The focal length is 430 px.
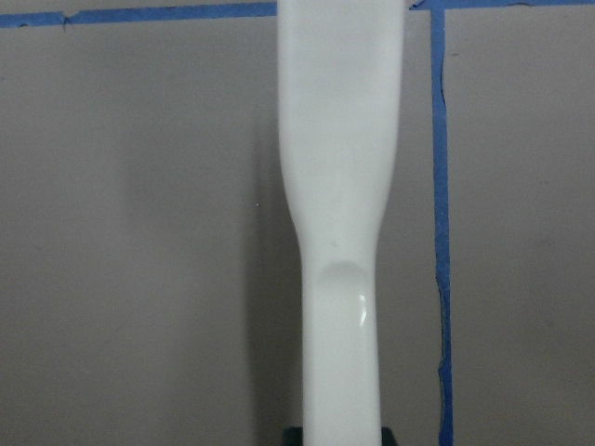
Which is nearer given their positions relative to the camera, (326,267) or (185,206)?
(326,267)

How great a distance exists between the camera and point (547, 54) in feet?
0.993

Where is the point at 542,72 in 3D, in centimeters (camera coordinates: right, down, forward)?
(17.2, -10.6, 30.3)

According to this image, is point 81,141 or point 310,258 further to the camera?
point 81,141

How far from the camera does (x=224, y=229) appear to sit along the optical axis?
0.309 m

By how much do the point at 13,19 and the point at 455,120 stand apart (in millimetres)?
331

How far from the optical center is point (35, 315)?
31.3 cm

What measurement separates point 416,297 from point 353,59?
19.7 cm

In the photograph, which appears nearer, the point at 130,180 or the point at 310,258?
the point at 310,258

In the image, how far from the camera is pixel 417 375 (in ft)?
0.995

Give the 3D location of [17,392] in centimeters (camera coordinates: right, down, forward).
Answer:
(-20.6, 12.5, 31.3)

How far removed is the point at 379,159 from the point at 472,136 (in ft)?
0.588

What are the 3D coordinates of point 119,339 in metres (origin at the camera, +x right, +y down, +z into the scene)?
(-0.130, 0.085, 0.311)

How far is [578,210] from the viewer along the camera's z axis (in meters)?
0.301

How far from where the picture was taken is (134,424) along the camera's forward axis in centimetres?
31.0

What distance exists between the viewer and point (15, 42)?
0.315 metres

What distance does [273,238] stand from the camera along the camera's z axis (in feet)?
1.010

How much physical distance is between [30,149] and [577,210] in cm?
39.5

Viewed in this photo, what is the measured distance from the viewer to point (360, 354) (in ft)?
0.468

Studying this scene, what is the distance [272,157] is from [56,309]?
193 mm

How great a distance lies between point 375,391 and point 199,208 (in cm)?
20.4
